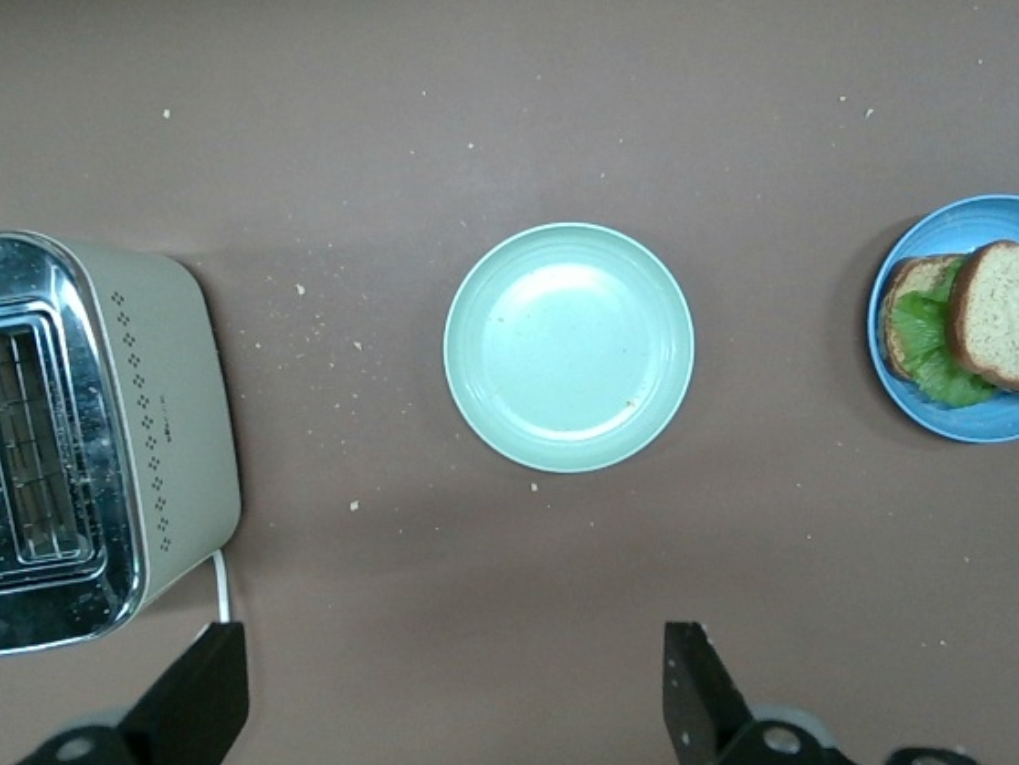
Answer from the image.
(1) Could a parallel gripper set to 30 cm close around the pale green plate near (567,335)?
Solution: yes
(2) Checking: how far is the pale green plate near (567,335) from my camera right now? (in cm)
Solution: 57.5 cm
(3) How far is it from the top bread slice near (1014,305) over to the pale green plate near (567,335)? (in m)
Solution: 0.335 m
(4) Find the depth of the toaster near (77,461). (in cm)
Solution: 40.6 cm
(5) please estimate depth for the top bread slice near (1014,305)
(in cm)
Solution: 52.5 cm
